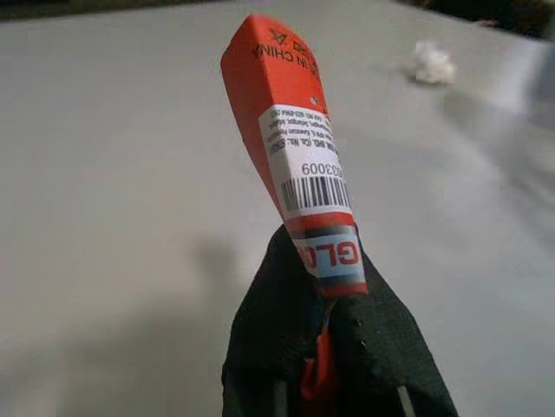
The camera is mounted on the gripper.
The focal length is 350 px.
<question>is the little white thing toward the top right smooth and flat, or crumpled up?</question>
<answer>it looks crumpled up.</answer>
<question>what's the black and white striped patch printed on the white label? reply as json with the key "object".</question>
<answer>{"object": "barcode"}</answer>
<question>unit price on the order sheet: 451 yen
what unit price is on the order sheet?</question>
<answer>the unit price is 451 yen.</answer>
<question>the depth at point (417, 87)? Roughly is fine. Tell me briefly.</question>
<answer>About 46 centimeters from the camera.</answer>
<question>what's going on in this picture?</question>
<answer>a dark gripper is holding a piece of red printed packaging with a white label over a pale surface, with a small white lump in the background.</answer>
<question>Give the depth of the red wrapper @ (295, 148) relative to the camera. Roughly is fine. Tell me briefly.</question>
<answer>About 6 centimeters from the camera.</answer>
<question>At what distance from the camera does point (425, 79) appear? Roughly is fine. Tell me briefly.</question>
<answer>Maybe 47 centimeters.</answer>
